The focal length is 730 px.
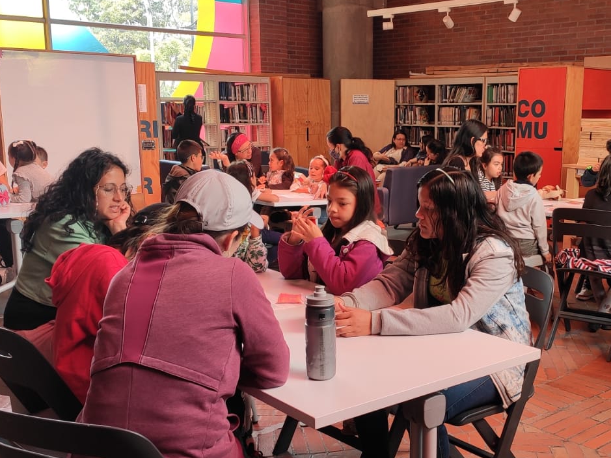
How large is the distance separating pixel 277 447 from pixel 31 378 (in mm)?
1319

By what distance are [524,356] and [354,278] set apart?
89 cm

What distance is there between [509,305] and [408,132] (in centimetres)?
927

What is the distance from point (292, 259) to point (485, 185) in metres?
3.30

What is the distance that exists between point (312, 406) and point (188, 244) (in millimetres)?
476

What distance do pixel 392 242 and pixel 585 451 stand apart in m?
2.21

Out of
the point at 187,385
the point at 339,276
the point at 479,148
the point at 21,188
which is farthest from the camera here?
the point at 479,148

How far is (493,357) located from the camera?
2027mm

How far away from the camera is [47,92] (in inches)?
252

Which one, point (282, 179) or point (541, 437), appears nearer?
point (541, 437)

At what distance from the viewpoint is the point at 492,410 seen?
7.46 ft

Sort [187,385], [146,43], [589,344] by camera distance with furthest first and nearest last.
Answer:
[146,43]
[589,344]
[187,385]

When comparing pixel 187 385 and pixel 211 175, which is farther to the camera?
pixel 211 175

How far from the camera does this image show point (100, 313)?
2.19 m

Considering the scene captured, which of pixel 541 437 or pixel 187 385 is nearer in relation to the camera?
pixel 187 385

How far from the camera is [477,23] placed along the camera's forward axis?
10.7 m

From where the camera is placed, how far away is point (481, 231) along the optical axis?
2410 millimetres

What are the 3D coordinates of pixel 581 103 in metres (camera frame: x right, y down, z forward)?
(3.18, -1.45, 8.27)

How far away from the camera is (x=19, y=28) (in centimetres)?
1029

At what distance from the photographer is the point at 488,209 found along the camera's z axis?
2445 mm

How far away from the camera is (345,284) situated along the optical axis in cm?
282

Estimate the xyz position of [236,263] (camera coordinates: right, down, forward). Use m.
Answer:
(-0.16, 0.08, 1.80)

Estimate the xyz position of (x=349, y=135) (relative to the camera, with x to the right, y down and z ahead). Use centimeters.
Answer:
(46, -97, 764)
